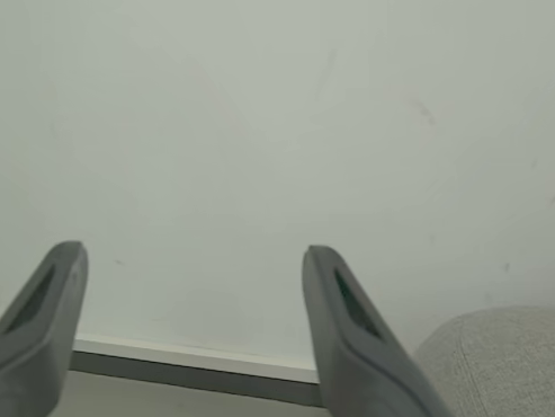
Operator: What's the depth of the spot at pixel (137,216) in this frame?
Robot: The spot at pixel (137,216) sits about 69.7 cm away.
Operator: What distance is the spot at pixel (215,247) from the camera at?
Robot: That's 70.9 cm.
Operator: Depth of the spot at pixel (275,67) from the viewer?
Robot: Close to 61.5 cm.
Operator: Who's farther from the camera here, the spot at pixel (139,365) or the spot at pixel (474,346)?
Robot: The spot at pixel (139,365), I'd say.
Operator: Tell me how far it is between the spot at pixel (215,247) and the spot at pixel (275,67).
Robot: That's roughly 23.9 cm.
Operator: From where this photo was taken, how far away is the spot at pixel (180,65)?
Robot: Somewhere near 61.7 cm.
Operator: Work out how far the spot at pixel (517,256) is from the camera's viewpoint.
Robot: Its depth is about 69.1 cm.
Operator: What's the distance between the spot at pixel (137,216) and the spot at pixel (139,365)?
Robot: Roughly 24.1 cm.
